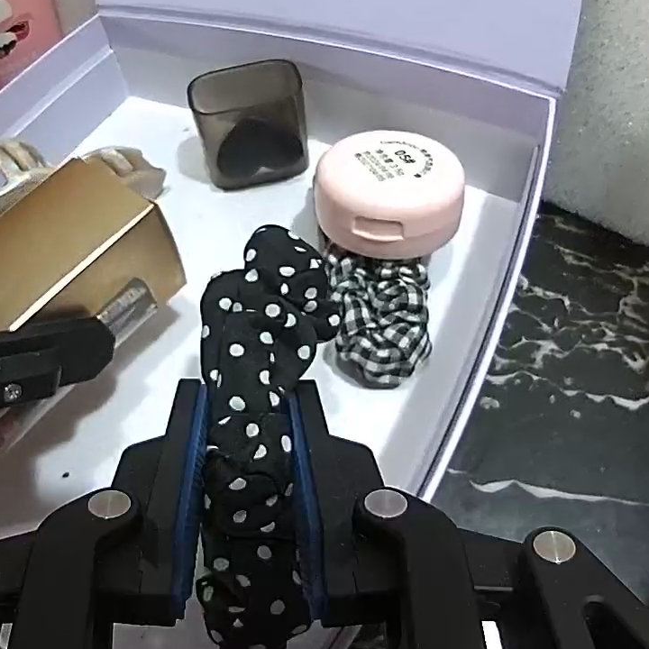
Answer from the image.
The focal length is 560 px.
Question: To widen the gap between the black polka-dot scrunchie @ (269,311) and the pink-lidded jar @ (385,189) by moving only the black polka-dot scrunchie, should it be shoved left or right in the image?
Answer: left

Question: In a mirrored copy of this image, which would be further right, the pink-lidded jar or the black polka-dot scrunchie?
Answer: the black polka-dot scrunchie

